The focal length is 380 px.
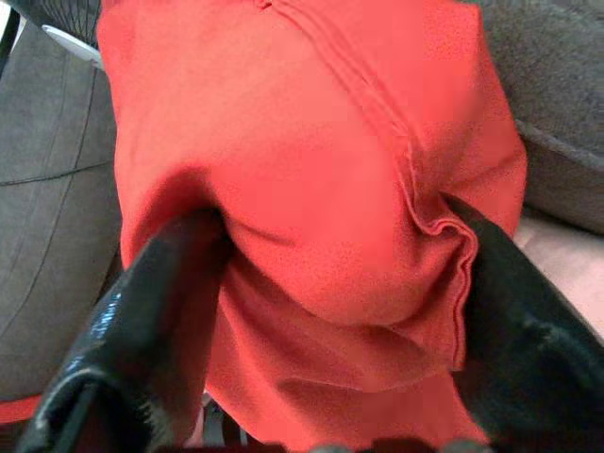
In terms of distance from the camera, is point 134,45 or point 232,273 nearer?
point 232,273

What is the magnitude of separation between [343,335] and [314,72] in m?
0.056

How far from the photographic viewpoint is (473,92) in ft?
0.237

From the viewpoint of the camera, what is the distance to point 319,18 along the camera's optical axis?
0.072 metres

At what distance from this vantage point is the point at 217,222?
3.16 inches

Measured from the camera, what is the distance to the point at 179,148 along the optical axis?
0.267 ft

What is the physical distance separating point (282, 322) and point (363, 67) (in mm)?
61

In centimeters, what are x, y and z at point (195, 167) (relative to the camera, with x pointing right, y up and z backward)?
(-2.1, 1.1, -7.6)

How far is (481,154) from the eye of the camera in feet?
0.308

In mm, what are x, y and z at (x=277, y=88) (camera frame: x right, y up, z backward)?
(-4, 25, -72)

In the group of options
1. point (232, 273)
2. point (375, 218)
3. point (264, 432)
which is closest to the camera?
point (375, 218)

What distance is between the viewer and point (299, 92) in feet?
0.228

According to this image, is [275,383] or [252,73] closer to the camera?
[252,73]

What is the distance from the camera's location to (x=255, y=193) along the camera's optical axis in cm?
7.3

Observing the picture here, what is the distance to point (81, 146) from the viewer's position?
612 mm

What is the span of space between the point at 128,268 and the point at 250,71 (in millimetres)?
46

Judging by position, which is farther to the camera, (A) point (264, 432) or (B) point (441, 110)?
(A) point (264, 432)

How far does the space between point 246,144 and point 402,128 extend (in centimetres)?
2.8

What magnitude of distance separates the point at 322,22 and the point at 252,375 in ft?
0.310

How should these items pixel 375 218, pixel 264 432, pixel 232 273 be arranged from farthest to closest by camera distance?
1. pixel 264 432
2. pixel 232 273
3. pixel 375 218

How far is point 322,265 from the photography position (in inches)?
2.64

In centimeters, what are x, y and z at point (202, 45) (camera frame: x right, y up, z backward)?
(-2.6, 4.5, -9.8)

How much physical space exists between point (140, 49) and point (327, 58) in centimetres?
9.0
